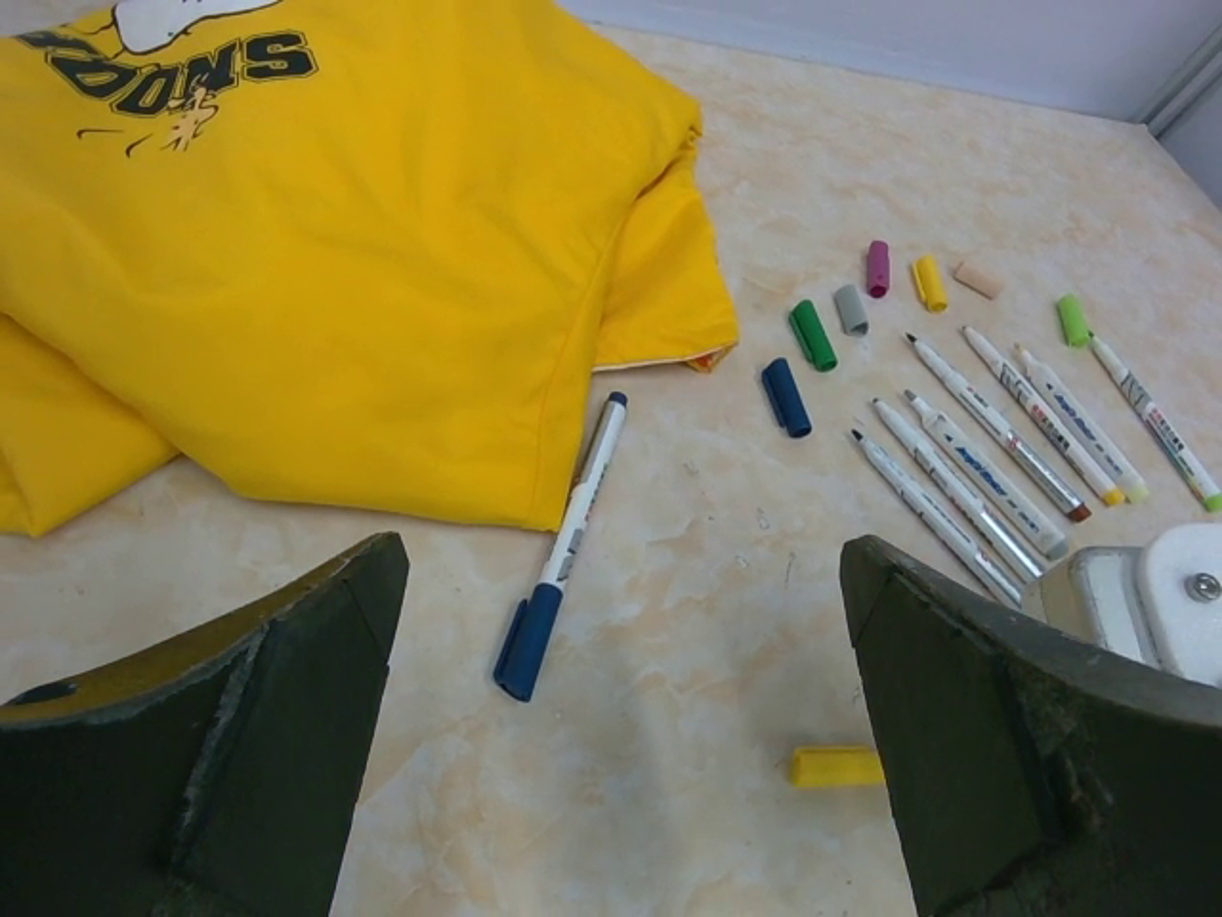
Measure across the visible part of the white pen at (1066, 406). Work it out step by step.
Real size: about 11.1 cm
Edge pixels: (1016, 346), (1144, 498)
Size in the image = sqrt((1144 - 1016)^2 + (498 - 346)^2) = 199 px
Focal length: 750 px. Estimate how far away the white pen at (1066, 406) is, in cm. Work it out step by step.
Distance from the camera = focal length * real size / size in the image = 750 * 11.1 / 199 = 41.8 cm
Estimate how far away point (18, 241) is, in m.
0.23
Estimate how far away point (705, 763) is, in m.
0.26
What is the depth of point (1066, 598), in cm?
15.0
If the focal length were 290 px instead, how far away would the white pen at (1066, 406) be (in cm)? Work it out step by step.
Distance from the camera = focal length * real size / size in the image = 290 * 11.1 / 199 = 16.2 cm
